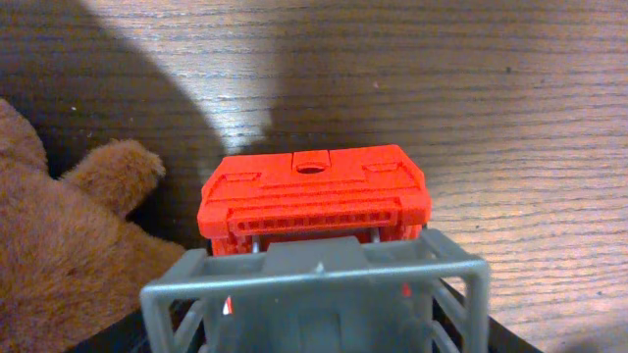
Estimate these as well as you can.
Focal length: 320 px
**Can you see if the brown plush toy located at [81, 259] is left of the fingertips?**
Yep.

